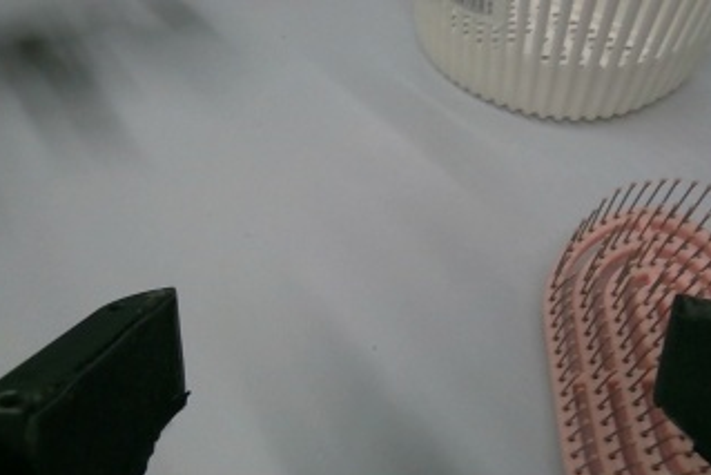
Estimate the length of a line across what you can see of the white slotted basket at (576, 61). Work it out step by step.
Physical span ≈ 12.1 cm
Opposite edges: (431, 60), (698, 60)
Span in the image = 698 - 431 = 267 px
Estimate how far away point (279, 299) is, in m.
0.19
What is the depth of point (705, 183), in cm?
20.0
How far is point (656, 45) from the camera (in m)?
0.19
